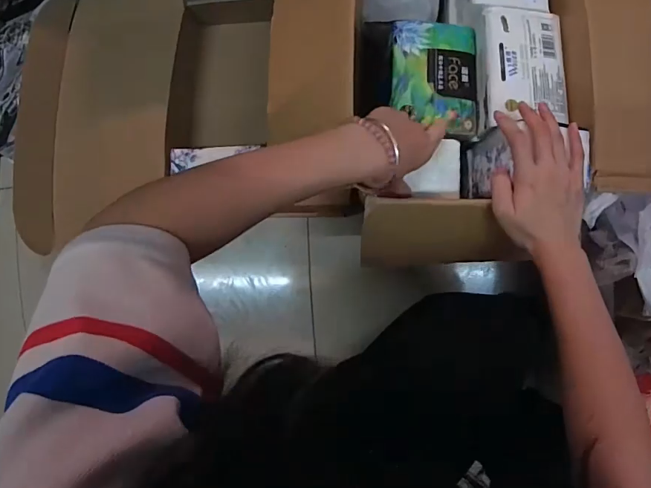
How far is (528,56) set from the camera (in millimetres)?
414

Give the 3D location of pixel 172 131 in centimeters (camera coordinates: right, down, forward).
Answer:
(-22.7, -15.5, 62.1)

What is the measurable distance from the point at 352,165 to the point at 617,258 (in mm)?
327

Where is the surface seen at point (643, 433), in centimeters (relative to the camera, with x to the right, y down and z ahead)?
(20.6, 13.5, 23.4)

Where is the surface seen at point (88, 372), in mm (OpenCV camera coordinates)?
(-107, 56, 176)

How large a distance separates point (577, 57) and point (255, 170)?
34.7 centimetres

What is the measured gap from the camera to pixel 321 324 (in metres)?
0.69

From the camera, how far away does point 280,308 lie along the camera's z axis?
69.6 cm

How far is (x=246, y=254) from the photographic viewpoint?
68.7 cm

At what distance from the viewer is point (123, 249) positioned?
0.24 metres

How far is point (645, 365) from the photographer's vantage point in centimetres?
50.2

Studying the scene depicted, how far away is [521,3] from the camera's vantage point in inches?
16.23

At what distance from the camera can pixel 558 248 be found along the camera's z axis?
357 mm

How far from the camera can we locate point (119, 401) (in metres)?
0.19
